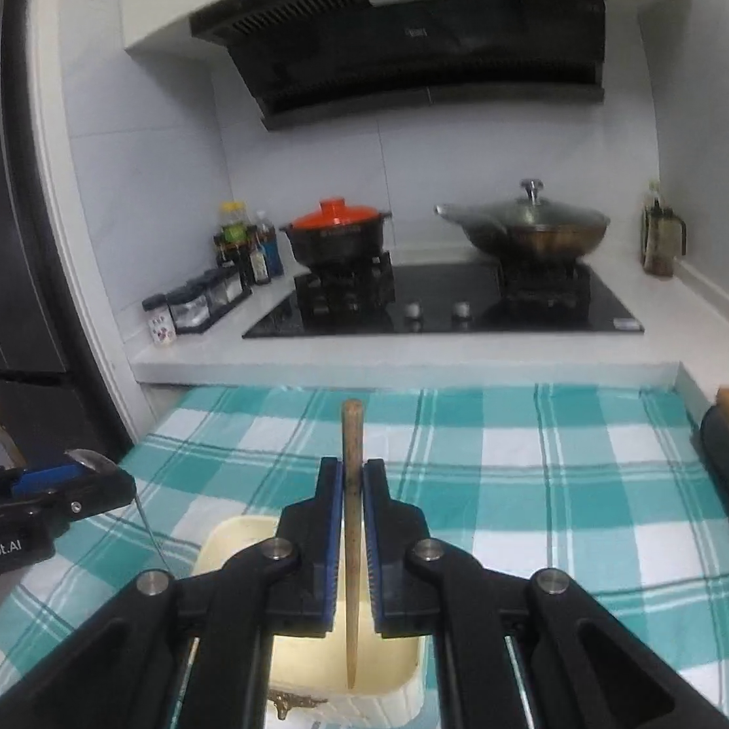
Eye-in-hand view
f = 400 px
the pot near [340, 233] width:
19.9 cm
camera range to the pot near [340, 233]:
76.3 cm
